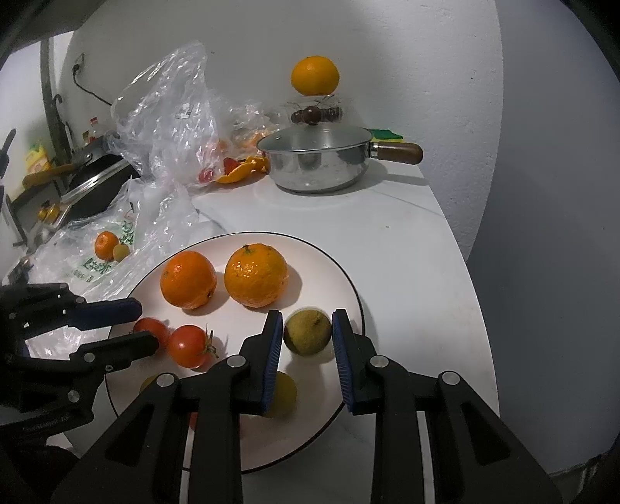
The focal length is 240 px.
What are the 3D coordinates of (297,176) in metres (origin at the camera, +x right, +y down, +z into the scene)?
(-0.010, -0.097, 0.288)

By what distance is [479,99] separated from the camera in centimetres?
37.2

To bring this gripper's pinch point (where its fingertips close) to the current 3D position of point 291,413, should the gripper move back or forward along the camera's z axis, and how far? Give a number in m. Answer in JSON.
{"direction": "back", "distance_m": 0.027}

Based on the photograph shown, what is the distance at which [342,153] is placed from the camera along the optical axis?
26.1 centimetres

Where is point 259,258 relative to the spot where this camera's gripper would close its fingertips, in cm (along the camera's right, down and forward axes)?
(-3.0, -3.4, 1.9)

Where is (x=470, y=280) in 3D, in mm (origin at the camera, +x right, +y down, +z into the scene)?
(140, 22, 168)

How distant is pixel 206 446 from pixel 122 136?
48.0cm

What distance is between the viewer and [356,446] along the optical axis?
94 millimetres

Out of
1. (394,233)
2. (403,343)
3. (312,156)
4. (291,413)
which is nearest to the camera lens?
(291,413)

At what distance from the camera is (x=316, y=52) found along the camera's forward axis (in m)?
0.410

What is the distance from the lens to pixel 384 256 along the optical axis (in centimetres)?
20.5

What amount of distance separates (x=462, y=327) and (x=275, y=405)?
134 mm

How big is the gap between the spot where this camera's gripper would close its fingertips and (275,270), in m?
0.039

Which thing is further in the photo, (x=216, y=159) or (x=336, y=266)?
(x=216, y=159)

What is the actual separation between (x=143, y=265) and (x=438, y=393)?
8.80 inches

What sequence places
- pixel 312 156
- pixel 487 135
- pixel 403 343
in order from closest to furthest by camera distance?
pixel 403 343 → pixel 312 156 → pixel 487 135

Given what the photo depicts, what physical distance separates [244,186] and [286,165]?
10.3cm

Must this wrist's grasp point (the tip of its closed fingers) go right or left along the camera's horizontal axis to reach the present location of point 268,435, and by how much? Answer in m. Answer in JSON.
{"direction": "left", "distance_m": 0.019}

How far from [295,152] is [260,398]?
25.8 centimetres

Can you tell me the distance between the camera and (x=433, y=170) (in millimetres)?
534

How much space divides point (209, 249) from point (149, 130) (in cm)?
31.2

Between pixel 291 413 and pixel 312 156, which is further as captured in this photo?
pixel 312 156

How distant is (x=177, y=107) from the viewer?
0.310 m

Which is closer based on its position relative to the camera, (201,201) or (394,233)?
(394,233)

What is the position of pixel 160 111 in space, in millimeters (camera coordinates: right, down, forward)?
(-251, -245, 302)

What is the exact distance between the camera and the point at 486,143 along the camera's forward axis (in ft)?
1.436

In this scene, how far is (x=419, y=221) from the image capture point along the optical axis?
24.0cm
